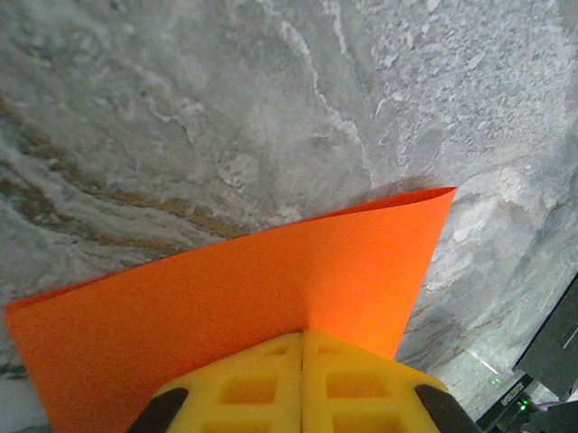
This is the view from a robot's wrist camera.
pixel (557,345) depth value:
30 centimeters.
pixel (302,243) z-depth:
7 centimeters.
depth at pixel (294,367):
7 centimeters.
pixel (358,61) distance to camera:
6 centimeters.
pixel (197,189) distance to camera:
6 centimeters.
